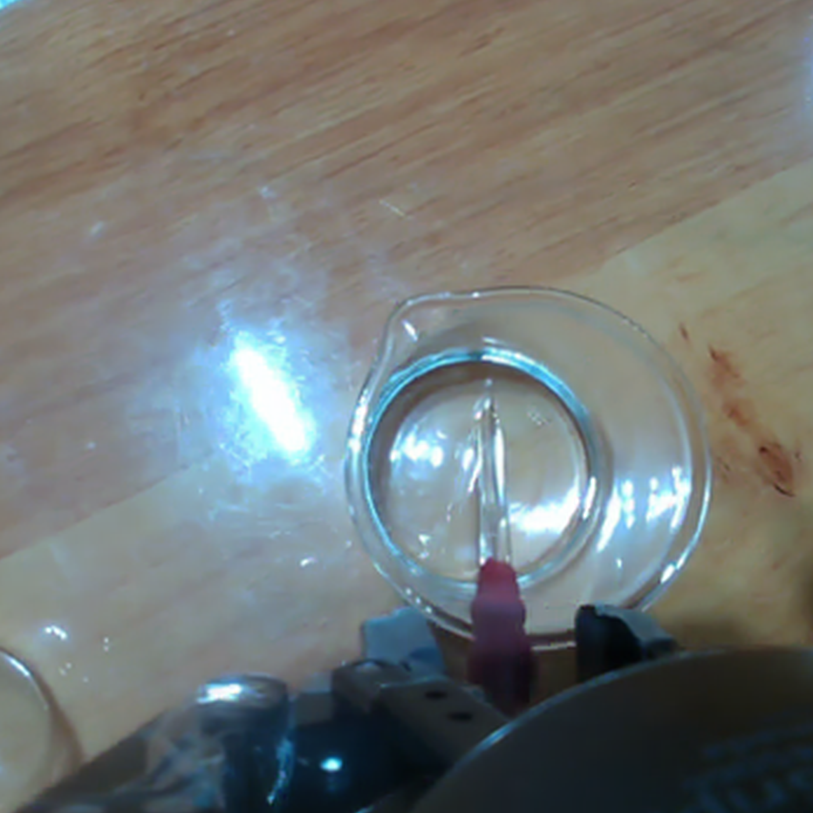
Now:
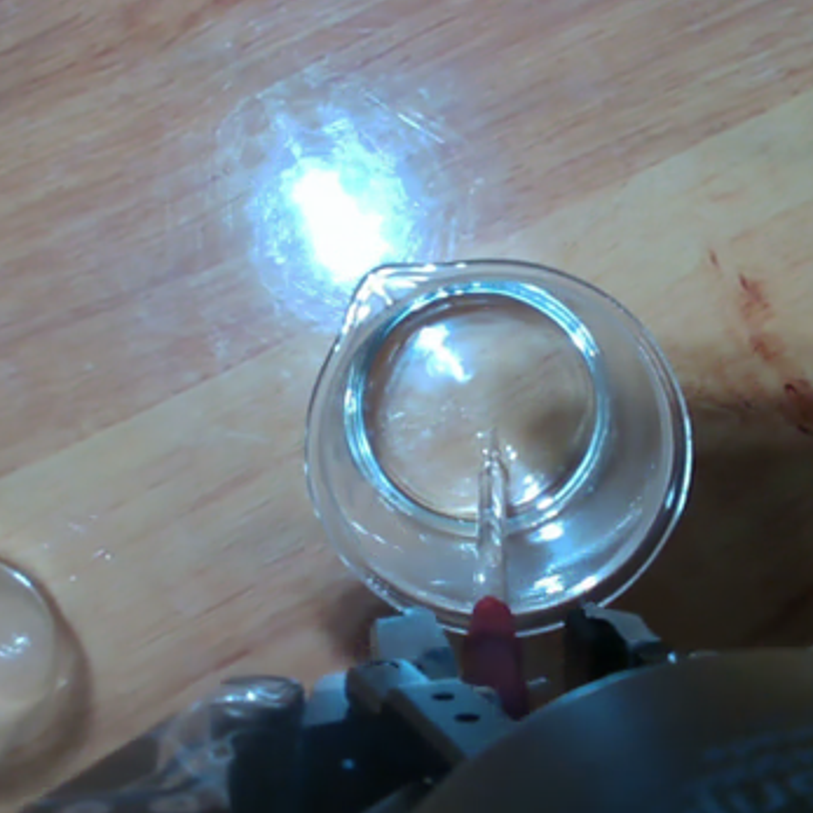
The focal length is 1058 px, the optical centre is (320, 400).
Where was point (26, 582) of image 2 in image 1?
[22, 668]
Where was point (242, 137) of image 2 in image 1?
[243, 227]
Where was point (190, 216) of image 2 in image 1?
[194, 300]
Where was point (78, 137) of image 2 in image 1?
[85, 228]
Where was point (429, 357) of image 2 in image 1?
[431, 428]
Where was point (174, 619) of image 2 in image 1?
[175, 704]
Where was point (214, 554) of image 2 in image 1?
[216, 633]
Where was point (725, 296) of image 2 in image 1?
[697, 368]
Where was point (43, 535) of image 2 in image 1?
[39, 620]
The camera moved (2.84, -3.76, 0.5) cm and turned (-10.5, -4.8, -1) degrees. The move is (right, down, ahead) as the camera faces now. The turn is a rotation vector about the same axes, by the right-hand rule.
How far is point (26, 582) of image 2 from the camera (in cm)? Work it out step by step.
Match in image 1: (22, 668)
Lens distortion: small
Corrected for the turn = (22, 668) rotated by (10.5, 4.8, 1) degrees = (120, 461)
Disparity in y = 461 - 582 = -121 px
Pixels from centre = 461 - 400 = 61 px
Depth = (focal length · move down - pixels from centre · move ahead) / disparity = (1058 · (-3.76) - 61 · 0.5) / (-121) = (-3978.08 - 30.5) / (-121) = -4008.58 / (-121) = 33.1 cm
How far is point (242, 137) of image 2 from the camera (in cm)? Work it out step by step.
Match in image 1: (243, 227)
Lens distortion: small
Corrected for the turn = (243, 227) rotated by (10.5, 4.8, 1) degrees = (335, 19)
Disparity in y = 19 - 137 = -118 px
Pixels from centre = 19 - 400 = -381 px
Depth = (focal length · move down - pixels from centre · move ahead) / disparity = (1058 · (-3.76) - (-381) · 0.5) / (-118) = (-3978.08 - (-190.5)) / (-118) = -3787.58 / (-118) = 32.1 cm
